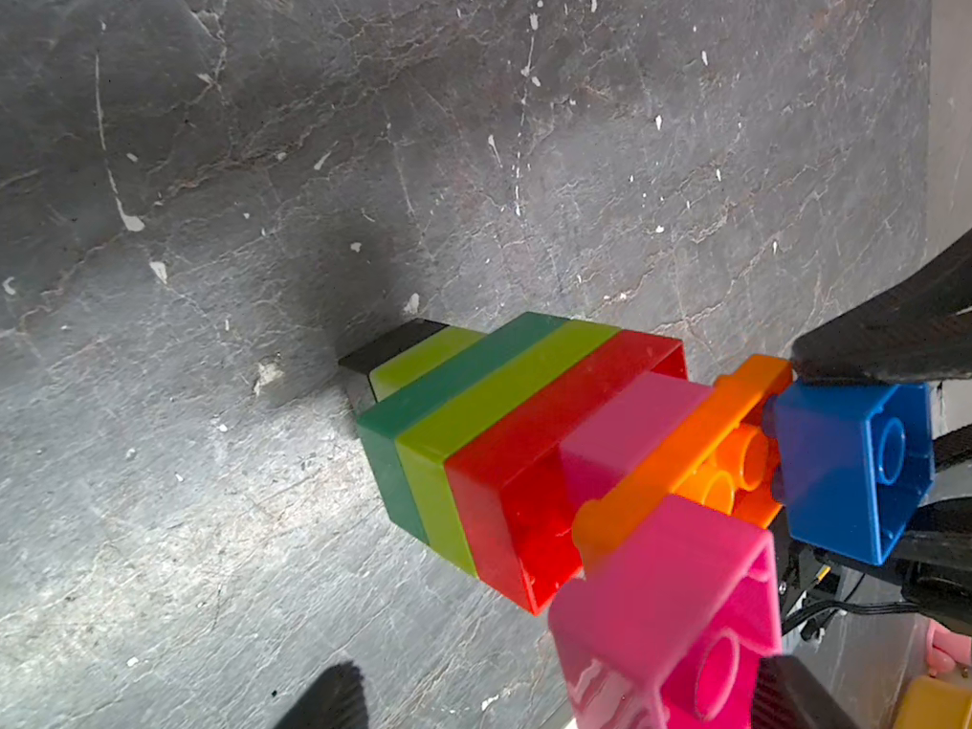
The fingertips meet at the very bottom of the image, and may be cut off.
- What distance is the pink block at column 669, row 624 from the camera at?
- ~8.2 cm
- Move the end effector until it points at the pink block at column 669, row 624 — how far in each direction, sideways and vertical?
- 1.4 cm to the right / 2.1 cm up
